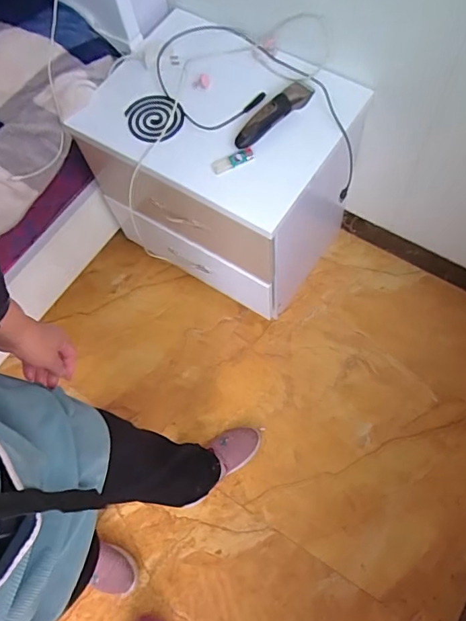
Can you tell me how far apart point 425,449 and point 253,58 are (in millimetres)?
939

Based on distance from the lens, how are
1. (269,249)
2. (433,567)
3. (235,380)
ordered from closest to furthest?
(269,249)
(433,567)
(235,380)

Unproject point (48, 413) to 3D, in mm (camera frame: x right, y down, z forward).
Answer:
(-236, 134, 606)

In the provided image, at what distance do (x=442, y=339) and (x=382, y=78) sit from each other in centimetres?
62.3

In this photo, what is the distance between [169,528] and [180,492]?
0.170 m

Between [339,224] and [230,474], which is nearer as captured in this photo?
[230,474]

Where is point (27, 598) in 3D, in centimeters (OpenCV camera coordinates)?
(-23.3, 32.9, 52.8)

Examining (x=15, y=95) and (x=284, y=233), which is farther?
(x=284, y=233)

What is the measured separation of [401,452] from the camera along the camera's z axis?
1.062 meters

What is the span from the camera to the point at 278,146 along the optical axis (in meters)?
0.859

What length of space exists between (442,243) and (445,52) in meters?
0.497

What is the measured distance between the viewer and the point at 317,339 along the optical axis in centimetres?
119.5

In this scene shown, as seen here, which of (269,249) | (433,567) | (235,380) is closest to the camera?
(269,249)

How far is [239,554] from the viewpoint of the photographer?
101.2 centimetres

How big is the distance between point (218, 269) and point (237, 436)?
394mm

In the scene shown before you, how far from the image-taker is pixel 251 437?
1084 mm

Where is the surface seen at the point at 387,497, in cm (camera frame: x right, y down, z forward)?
(35.4, 42.7, 102.6)

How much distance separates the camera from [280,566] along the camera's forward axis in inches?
38.99

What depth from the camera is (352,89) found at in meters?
0.914

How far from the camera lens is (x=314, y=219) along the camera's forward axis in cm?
126.6

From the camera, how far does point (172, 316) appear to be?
1265 mm

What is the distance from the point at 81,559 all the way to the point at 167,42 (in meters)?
0.930

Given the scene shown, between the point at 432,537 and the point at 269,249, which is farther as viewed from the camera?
the point at 432,537
